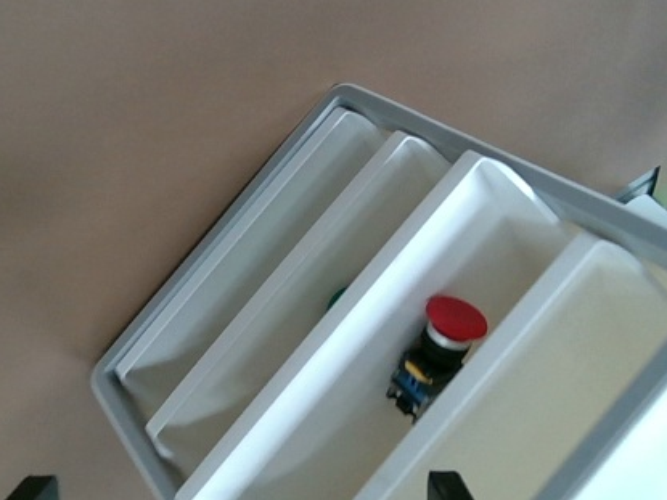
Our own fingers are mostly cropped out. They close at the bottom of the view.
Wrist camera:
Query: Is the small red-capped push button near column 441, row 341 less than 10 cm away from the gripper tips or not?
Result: No.
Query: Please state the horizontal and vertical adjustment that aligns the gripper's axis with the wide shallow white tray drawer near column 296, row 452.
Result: 1.6 cm right and 7.7 cm down.
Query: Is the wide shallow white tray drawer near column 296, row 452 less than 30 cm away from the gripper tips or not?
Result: Yes.
